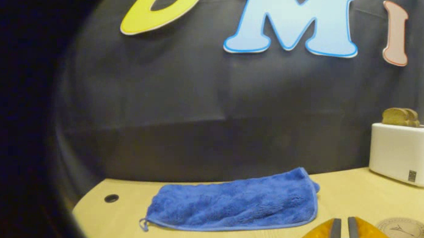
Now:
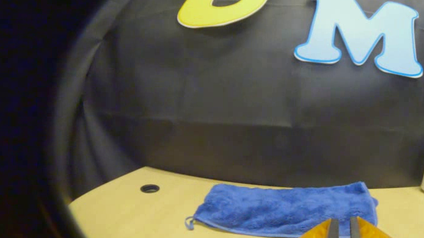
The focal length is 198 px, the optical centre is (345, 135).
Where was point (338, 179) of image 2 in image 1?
[281, 167]
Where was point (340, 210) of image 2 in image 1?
[278, 197]
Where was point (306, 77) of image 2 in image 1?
[236, 68]
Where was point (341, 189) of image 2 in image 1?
[282, 177]
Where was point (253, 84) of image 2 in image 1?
[188, 81]
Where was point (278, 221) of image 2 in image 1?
[218, 214]
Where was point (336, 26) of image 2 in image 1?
[267, 15]
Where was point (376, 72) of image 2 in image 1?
[307, 56]
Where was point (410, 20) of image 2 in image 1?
[345, 2]
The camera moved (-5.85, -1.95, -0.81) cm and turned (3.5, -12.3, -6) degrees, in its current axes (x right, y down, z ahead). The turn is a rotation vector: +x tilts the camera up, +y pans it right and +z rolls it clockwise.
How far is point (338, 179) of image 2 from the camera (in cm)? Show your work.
In image 1: (281, 167)
Lens distortion: too large to triangulate
Depth ~ 57.4 cm
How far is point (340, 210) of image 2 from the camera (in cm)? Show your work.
In image 1: (278, 197)
Lens distortion: too large to triangulate
Depth ~ 37.4 cm
